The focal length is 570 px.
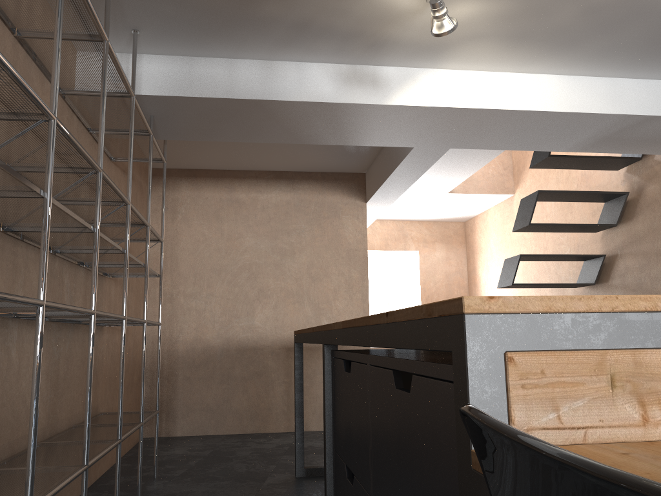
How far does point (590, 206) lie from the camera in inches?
213

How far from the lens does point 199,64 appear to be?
3.30 meters

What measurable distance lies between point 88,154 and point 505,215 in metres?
5.99

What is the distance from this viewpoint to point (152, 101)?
3318mm

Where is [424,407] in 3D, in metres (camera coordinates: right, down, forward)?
(0.17, 0.29, 1.05)

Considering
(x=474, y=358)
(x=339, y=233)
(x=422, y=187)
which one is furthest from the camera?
(x=422, y=187)

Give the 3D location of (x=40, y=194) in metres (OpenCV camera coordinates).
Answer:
(-0.87, -0.16, 1.72)

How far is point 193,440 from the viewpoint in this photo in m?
5.06

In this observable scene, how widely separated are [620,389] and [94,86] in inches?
110

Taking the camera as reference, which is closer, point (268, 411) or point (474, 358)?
point (474, 358)

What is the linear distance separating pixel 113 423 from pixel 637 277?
4142 millimetres

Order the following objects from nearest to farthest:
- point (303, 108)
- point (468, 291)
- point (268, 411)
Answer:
point (303, 108)
point (268, 411)
point (468, 291)

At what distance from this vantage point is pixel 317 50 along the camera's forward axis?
3.25m

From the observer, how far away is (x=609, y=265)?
16.9ft

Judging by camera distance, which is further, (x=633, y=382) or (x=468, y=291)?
(x=468, y=291)

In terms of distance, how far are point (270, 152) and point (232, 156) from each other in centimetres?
38

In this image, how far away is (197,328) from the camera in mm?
5485

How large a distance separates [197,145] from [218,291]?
143cm

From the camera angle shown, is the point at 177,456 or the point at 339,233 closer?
the point at 177,456

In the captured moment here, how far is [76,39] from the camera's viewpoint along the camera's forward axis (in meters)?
2.39

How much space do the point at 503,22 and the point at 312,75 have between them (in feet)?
3.60

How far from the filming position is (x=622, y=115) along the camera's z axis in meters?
3.64

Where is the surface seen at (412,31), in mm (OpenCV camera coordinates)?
(441, -1153, 3066)
